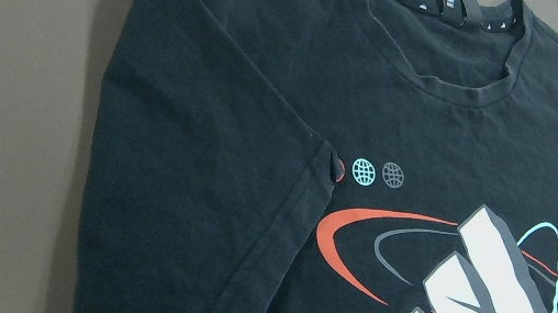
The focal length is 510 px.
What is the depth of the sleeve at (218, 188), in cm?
27.7
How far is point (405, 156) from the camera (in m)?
0.348
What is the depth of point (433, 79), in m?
0.380
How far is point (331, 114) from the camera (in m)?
0.329
